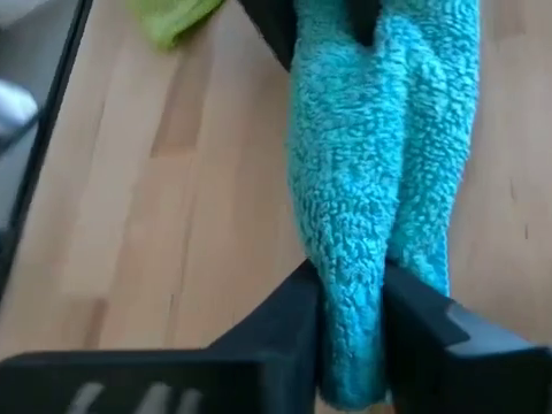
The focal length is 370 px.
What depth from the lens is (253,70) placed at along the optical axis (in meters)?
0.146

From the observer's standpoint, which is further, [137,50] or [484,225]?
[137,50]

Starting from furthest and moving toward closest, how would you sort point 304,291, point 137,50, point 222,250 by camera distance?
point 137,50
point 222,250
point 304,291

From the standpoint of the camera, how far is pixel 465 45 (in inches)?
3.77

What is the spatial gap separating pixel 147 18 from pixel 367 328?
0.184 meters

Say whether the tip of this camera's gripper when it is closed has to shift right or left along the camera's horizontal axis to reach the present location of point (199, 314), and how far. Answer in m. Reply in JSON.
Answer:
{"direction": "left", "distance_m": 0.047}

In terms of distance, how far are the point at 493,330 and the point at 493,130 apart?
5.8 cm

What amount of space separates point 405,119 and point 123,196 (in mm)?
124

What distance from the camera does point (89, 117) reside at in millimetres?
197

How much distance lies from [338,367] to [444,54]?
83 mm

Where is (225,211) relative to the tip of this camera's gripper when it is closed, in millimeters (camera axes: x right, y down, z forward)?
(-39, -18, 28)

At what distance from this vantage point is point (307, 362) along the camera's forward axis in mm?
65

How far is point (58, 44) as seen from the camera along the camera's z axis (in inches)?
9.34

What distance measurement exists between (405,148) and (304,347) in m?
0.056

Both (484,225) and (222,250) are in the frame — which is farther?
(222,250)

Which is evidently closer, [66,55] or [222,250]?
[222,250]

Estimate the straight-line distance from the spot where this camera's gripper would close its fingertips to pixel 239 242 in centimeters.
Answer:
4.0

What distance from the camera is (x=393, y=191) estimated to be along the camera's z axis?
3.45 inches

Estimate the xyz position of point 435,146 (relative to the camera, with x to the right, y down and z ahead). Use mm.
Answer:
(40, -15, 90)

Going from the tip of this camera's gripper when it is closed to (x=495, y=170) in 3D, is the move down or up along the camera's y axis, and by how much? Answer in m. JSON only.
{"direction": "up", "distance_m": 0.029}

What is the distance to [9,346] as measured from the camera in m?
0.184

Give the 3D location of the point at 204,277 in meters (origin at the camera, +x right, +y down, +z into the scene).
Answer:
(-0.025, 0.025, 0.133)

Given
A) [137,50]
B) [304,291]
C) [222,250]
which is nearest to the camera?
[304,291]

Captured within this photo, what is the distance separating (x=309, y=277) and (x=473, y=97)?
2.49 inches

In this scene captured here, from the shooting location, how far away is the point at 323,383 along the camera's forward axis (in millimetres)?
78

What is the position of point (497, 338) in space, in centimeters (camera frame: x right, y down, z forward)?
(3.6, 2.2, 5.8)

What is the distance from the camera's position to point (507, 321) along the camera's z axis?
0.082 m
